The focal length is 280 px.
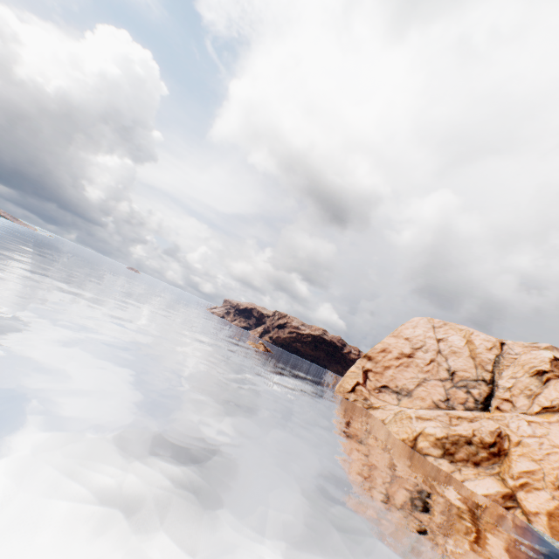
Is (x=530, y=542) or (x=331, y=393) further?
(x=331, y=393)

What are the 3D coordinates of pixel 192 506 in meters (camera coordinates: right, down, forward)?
(-3.61, 9.41, 11.60)

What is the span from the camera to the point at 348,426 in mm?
36812

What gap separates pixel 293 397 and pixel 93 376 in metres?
26.7

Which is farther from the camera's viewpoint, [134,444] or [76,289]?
[76,289]

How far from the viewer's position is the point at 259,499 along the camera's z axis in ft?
45.9

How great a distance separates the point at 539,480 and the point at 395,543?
101ft

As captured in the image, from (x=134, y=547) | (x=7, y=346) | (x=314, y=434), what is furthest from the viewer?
(x=314, y=434)

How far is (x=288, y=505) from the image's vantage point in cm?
1452

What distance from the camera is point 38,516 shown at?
8516 mm

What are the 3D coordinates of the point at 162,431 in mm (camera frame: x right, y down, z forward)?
(-6714, 8726, 16094)

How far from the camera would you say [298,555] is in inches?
452

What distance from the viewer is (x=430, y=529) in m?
18.6

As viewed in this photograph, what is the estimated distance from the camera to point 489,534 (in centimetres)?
2214

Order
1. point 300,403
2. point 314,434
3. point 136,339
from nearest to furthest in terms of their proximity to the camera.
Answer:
point 314,434 → point 136,339 → point 300,403

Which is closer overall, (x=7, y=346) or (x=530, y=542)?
(x=7, y=346)

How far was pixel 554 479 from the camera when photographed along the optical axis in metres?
32.3

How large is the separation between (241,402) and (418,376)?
54.3 m

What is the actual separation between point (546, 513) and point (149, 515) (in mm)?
41935

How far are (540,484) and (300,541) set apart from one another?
37.3m

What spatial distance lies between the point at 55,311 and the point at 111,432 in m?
23.0

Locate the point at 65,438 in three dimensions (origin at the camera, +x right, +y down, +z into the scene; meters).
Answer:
(-9.34, 6.93, 12.22)

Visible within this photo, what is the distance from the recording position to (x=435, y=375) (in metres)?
65.0
